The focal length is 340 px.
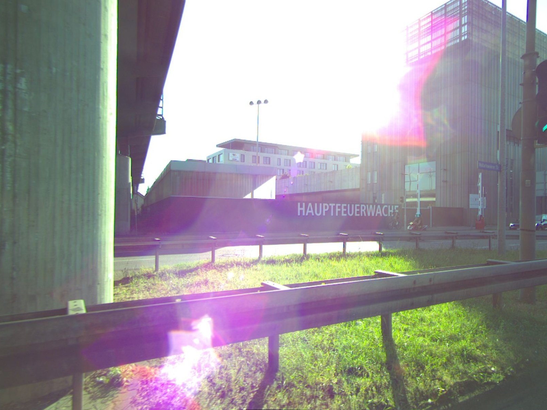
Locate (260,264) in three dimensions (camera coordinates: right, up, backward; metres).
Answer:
(-0.30, -1.34, -7.87)

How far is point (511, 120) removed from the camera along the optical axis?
17.8 feet

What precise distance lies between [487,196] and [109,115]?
48618mm

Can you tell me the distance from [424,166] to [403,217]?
2520 cm

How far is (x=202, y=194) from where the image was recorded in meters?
23.9

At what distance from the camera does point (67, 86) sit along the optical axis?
252 cm

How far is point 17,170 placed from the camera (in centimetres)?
233

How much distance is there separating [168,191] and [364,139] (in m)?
39.1

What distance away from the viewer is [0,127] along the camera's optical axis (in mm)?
2277

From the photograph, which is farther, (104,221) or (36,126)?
(104,221)

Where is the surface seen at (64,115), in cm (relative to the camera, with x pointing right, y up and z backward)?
(-155, 64, -251)

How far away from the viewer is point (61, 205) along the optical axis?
250 centimetres

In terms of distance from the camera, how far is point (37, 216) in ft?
7.78

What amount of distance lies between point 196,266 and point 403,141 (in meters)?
46.0

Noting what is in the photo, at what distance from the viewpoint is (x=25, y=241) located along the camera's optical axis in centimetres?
235

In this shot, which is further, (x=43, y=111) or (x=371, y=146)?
(x=371, y=146)

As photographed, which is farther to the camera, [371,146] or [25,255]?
[371,146]

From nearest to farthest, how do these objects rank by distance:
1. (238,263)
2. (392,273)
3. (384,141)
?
1. (392,273)
2. (238,263)
3. (384,141)

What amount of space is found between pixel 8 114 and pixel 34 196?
21.8 inches

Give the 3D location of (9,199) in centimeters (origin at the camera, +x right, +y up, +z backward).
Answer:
(-179, 4, -229)

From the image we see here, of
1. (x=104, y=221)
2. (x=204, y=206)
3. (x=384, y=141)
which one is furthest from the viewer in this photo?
(x=384, y=141)

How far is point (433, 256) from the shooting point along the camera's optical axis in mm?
8960

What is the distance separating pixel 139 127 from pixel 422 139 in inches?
1458
